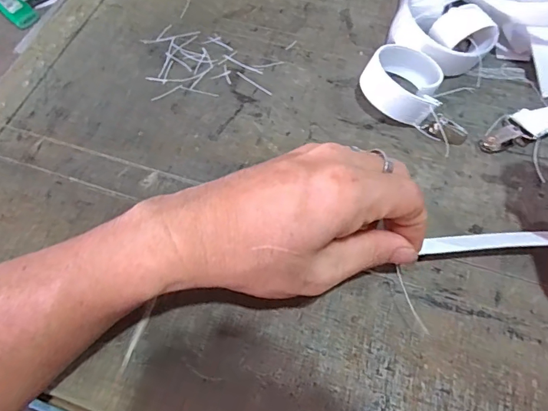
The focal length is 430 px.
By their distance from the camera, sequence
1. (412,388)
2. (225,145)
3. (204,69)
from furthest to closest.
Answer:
(204,69)
(225,145)
(412,388)

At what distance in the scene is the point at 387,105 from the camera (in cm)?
31.0

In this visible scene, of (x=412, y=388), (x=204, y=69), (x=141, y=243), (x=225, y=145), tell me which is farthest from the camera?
(x=204, y=69)

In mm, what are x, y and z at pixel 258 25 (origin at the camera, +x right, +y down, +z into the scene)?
(-14, -162, 376)

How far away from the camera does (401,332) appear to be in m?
0.263

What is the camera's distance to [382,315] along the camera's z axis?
0.877 ft

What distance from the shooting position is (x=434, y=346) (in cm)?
25.9

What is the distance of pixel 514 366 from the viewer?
9.97 inches

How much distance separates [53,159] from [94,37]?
129 millimetres

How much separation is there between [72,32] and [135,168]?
16.7 centimetres

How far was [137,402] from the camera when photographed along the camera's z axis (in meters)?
0.254

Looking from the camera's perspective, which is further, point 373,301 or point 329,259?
point 373,301

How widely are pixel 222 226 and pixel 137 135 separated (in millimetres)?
158

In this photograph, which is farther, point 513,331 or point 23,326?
point 513,331

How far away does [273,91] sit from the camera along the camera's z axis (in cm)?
34.4

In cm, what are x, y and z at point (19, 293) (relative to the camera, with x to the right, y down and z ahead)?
(-12.0, 4.1, 21.1)

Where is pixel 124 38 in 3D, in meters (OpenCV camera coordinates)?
(-0.134, -0.150, 0.376)

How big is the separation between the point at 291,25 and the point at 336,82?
77 millimetres

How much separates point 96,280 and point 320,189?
11.2 centimetres

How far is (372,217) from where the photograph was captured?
208 mm

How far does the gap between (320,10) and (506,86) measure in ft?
0.560

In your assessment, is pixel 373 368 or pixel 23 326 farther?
pixel 373 368

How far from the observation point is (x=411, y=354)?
10.16 inches
